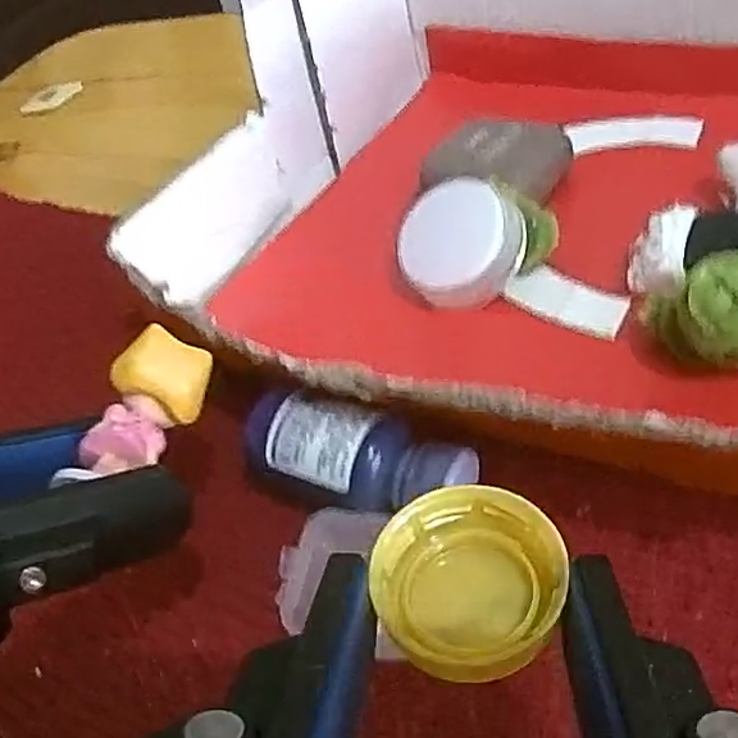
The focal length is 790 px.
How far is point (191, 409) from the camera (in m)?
0.167
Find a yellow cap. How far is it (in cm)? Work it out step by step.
Location: (465, 569)
Edge pixels: (468, 486), (468, 682)
Span in pixels = 682 - 486 = 196 px
Actual span ≈ 3.1 cm
Depth = focal length * actual span / span in pixels = 790 * 3.1 / 196 = 12.5 cm
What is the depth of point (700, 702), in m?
0.084
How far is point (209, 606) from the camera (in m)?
0.190
